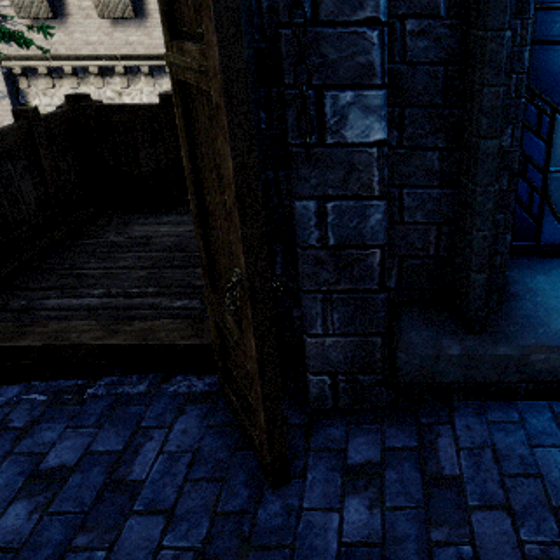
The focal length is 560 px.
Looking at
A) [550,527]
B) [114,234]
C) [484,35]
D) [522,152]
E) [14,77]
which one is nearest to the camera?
[484,35]

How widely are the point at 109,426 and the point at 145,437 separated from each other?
0.24 metres

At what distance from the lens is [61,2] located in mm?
22689

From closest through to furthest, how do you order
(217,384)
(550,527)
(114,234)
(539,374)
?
(550,527) < (539,374) < (217,384) < (114,234)

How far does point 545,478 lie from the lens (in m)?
2.45

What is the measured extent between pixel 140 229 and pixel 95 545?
3.89 m

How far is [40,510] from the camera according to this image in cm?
275

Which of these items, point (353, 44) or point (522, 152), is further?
point (522, 152)

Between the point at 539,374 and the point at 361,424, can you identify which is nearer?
the point at 539,374

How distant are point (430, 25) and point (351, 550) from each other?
2194mm

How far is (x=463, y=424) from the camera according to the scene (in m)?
2.86

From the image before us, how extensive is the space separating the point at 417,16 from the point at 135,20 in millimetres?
22797

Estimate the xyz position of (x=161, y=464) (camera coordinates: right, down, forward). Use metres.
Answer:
(-0.55, 0.90, 2.90)

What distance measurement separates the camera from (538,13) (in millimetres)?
2464

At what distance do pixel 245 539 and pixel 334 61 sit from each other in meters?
2.03

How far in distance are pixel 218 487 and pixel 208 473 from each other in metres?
0.11

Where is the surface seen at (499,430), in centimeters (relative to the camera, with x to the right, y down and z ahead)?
(116, 79, 278)

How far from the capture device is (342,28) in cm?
224

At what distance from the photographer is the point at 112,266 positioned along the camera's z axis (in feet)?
17.2

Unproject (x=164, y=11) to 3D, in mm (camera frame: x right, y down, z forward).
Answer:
(-439, -1087, 2377)

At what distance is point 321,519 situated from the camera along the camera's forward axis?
2.46 metres

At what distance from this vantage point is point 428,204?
2.56 m

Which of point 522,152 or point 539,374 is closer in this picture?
point 539,374
